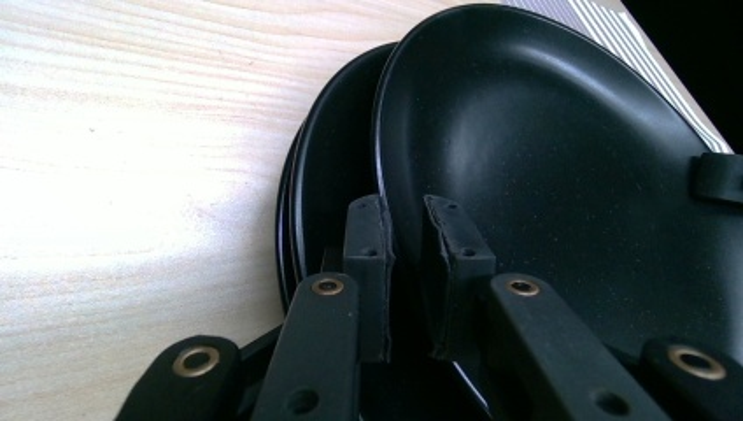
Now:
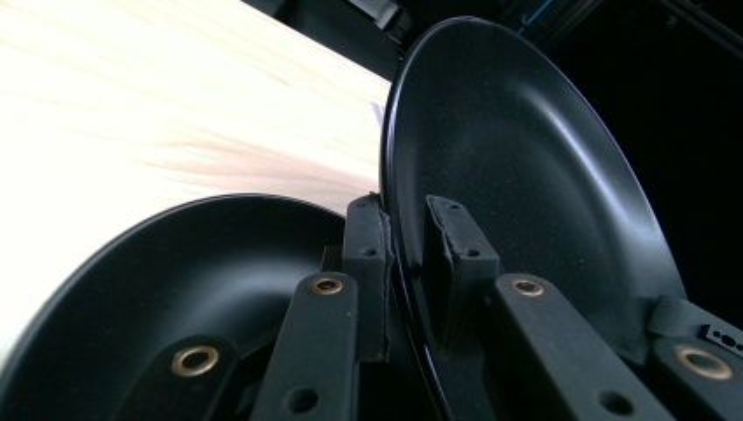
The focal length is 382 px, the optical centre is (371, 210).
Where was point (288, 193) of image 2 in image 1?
hidden
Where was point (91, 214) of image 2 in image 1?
[274, 90]
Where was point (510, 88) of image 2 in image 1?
moved
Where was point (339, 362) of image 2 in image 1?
on the gripper
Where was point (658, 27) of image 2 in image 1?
out of view
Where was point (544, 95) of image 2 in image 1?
moved
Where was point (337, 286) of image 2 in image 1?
on the gripper
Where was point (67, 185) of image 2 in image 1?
[242, 61]
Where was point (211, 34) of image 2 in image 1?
out of view
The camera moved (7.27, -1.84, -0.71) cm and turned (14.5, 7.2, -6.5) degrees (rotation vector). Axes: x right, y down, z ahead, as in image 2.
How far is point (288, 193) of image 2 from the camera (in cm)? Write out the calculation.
Same point in image 1: hidden, so can't triangulate
Depth by eye ≈ 27.3 cm
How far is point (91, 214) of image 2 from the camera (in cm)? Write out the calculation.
Same point in image 1: (274, 90)
Lens distortion: small
Without the rotation = (274, 90) rotated by (-14.5, -7.2, 6.5) degrees = (236, 175)
Parallax in x = 236 - 91 = 145 px
Pixels from centre = 236 - 371 = -135 px
Depth = (focal length * move right - pixels from centre * move ahead) / parallax = (382 * 7.27 - (-135) * (-0.71)) / 145 = (2777.14 - 95.85) / 145 = 2681.29 / 145 = 18.5 cm
